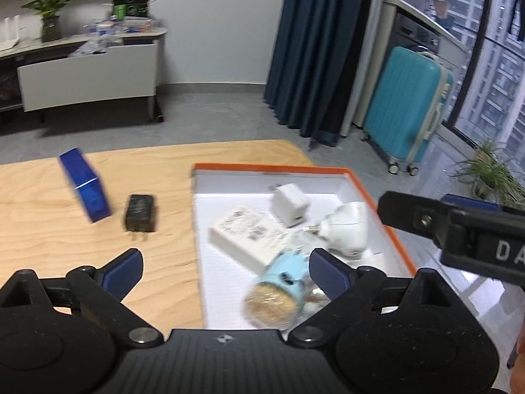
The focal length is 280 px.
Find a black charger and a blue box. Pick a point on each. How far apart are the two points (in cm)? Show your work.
Black charger: pixel (141, 212), depth ≈ 31.0 cm
Blue box: pixel (84, 190), depth ≈ 28.3 cm
Offset across the image ≈ 6.6 cm
Depth offset = 31.0 - 28.3 = 2.7 cm
Distance = √(offset across the image² + depth offset²) = √(6.6² + 2.7²) = 7.1 cm
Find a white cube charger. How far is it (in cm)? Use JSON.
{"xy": [290, 208], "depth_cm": 32.9}
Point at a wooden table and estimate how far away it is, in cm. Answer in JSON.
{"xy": [23, 232], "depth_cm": 27.9}
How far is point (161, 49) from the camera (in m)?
1.214
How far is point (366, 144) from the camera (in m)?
1.494
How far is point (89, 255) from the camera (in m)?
0.276
